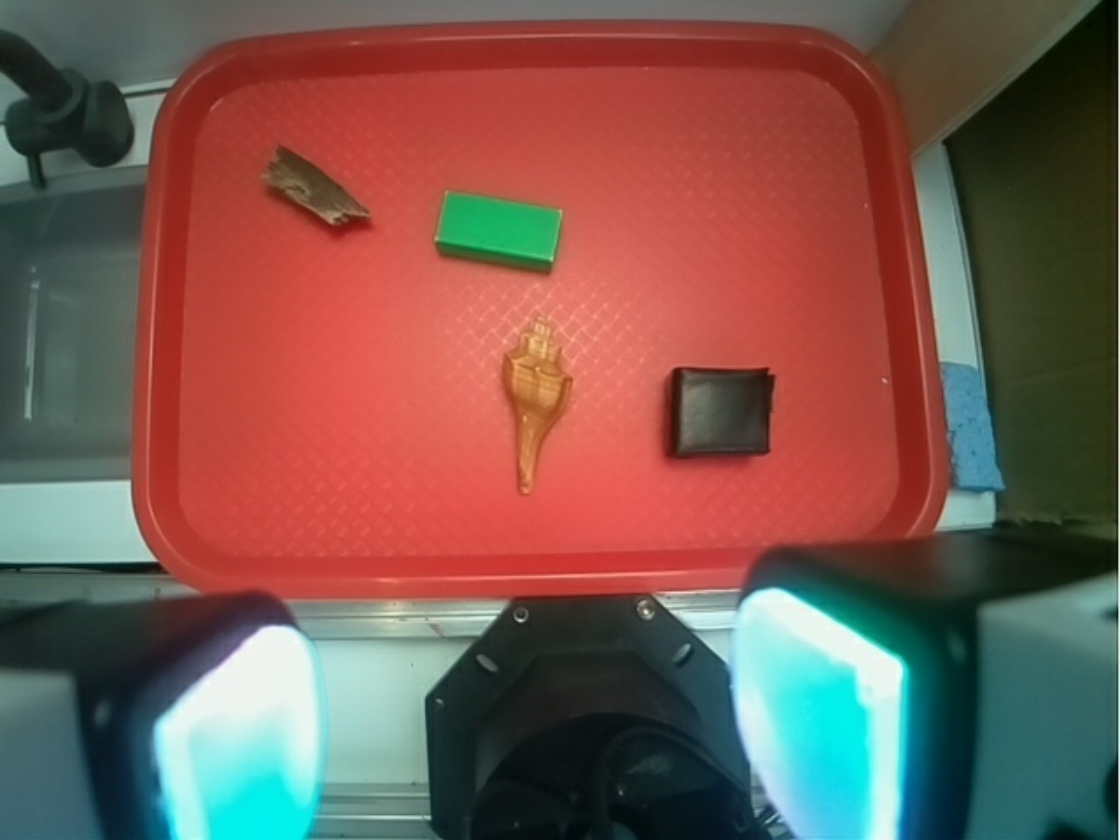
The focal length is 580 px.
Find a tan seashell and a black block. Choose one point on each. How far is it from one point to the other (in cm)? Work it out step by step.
Tan seashell: pixel (538, 403), depth: about 27.5 cm
Black block: pixel (721, 412), depth: about 27.3 cm
Gap in the image plane: about 8.7 cm
Depth gap = 27.5 - 27.3 = 0.2 cm
Total distance = sqrt(gap in the image plane^2 + depth gap^2) = sqrt(8.7^2 + 0.2^2) = 8.7 cm
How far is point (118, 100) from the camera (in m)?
0.304
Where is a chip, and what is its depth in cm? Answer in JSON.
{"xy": [317, 191], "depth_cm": 29.0}
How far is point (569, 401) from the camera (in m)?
0.290
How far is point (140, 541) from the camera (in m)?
0.294
